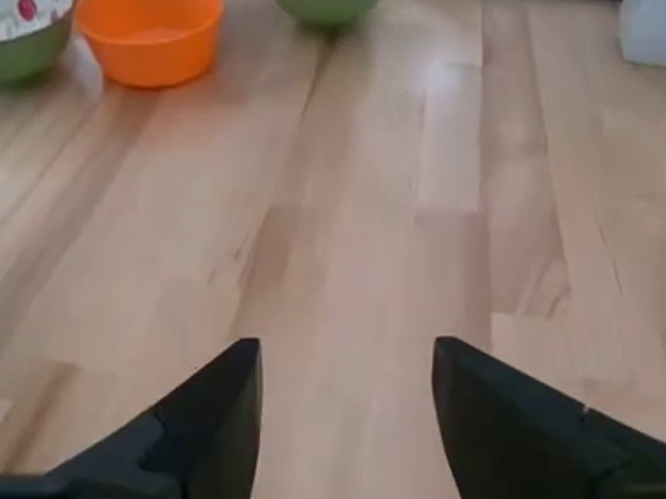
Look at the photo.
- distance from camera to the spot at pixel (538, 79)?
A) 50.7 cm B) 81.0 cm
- A)
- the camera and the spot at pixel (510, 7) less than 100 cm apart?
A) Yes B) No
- A)
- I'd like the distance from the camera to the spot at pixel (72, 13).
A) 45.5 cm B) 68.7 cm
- A)
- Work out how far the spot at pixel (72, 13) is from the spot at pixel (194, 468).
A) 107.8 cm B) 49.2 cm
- B)
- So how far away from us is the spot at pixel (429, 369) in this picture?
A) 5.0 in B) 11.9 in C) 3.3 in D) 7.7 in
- B)
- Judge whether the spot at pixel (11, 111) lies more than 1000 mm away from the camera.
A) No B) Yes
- A)
